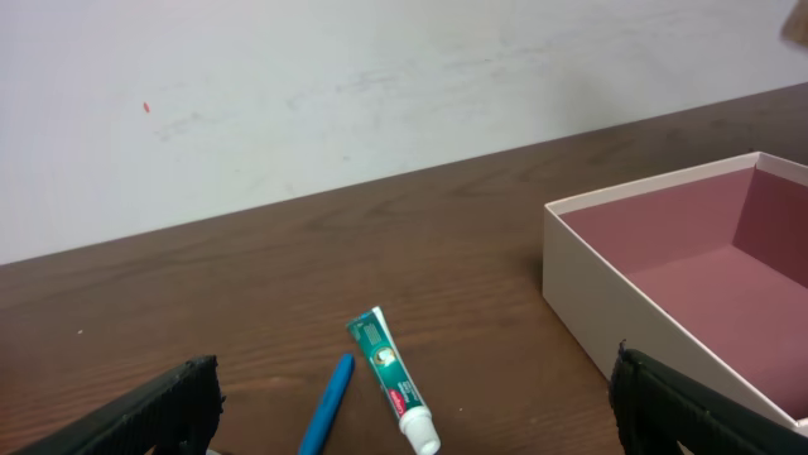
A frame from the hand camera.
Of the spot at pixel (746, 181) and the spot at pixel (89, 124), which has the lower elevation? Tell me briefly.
It's the spot at pixel (746, 181).
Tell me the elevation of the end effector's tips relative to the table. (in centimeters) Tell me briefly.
I'd estimate 17.2cm.
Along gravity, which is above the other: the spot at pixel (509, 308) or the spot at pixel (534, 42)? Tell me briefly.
The spot at pixel (534, 42) is higher.
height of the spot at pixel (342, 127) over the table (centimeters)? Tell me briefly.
It's 8.8cm up.
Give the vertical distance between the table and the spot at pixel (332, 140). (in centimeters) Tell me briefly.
Its height is 7.3cm.
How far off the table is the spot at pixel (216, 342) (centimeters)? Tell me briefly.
It's 0.0cm up.
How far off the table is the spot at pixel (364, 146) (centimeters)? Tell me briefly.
Its height is 5.4cm.
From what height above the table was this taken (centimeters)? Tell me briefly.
It's 24.9cm up.
